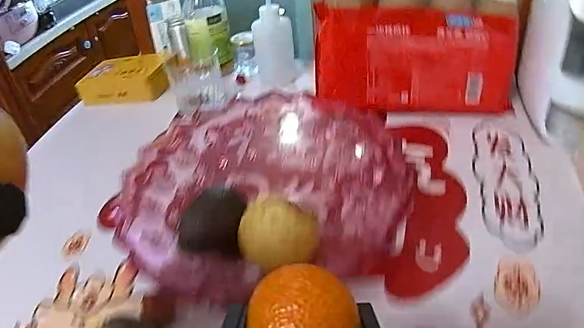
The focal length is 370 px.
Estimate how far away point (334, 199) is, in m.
0.391
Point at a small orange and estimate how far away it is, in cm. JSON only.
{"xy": [301, 327], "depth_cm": 9.7}
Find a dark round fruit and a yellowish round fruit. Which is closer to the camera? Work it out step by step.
Dark round fruit: at (210, 219), depth ≈ 31.7 cm
Yellowish round fruit: at (280, 226), depth ≈ 28.7 cm
Compare the depths: 28.7 < 31.7
Closer: yellowish round fruit
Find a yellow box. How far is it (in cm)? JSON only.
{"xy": [121, 78], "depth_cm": 56.7}
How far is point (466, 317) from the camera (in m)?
0.290
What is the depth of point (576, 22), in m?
0.298
